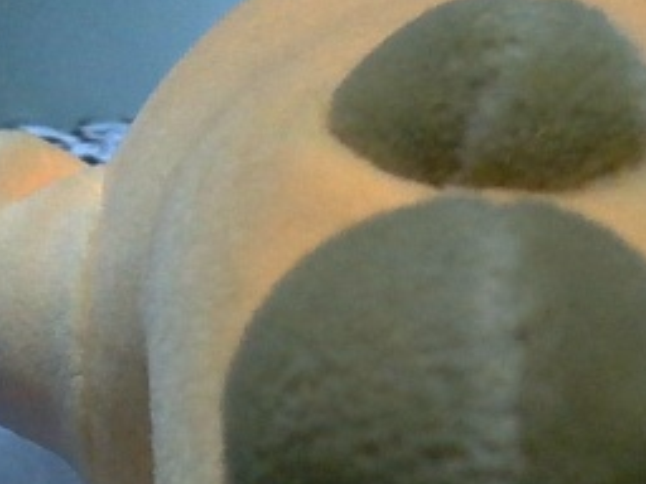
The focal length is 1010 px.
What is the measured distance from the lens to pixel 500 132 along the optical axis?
7.5cm

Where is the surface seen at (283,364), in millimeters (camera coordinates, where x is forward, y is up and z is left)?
(73, -9, 3)

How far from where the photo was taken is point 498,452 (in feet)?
0.223

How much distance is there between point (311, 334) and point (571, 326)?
19 millimetres

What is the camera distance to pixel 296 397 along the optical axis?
0.072 m

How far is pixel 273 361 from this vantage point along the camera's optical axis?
73 mm

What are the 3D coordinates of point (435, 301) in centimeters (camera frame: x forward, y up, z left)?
(7.1, -0.4, -0.8)

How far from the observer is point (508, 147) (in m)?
0.075

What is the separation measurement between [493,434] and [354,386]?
10mm

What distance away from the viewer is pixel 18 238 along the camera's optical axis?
0.452 ft

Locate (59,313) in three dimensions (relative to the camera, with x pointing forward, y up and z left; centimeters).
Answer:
(12.7, -0.9, 3.3)

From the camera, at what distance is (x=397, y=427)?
0.225ft

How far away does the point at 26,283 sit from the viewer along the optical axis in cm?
13.2

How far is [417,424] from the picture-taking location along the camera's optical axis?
0.225 ft
